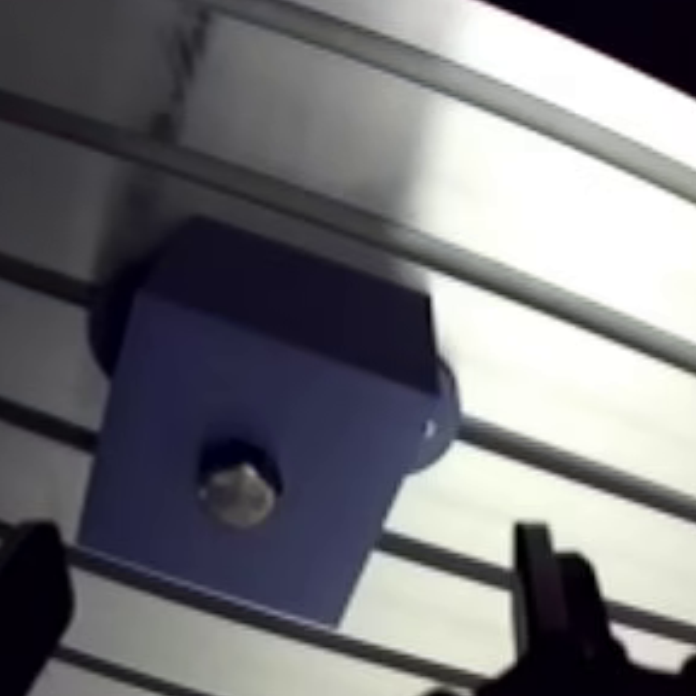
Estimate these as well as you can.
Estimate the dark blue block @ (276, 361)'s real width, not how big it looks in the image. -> about 73 millimeters
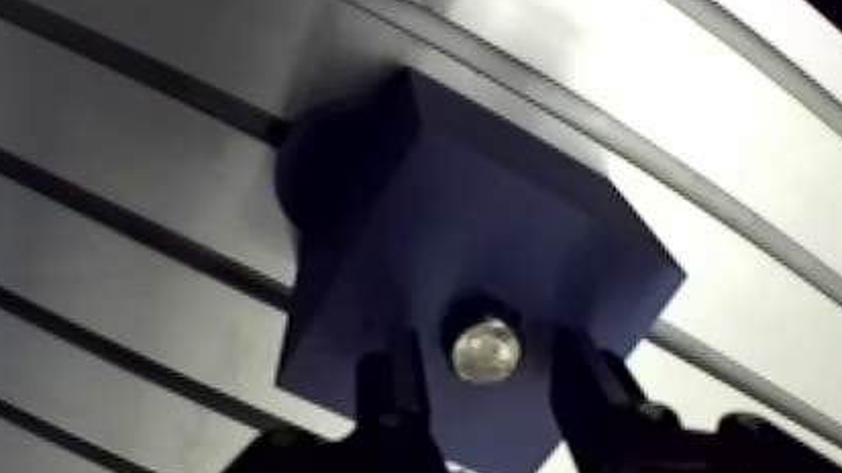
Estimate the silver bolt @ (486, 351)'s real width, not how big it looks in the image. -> about 17 millimeters
